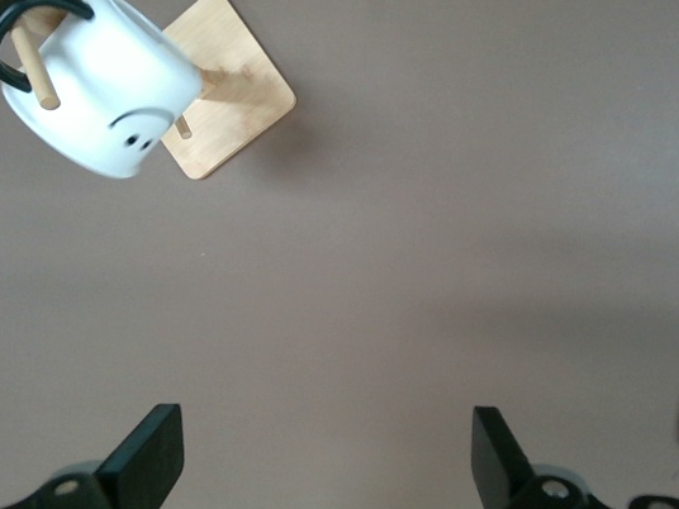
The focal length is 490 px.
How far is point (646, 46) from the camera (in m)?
0.53
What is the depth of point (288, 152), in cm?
57.8
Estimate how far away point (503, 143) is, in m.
0.55
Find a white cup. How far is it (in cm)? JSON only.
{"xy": [124, 82], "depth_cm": 29.9}
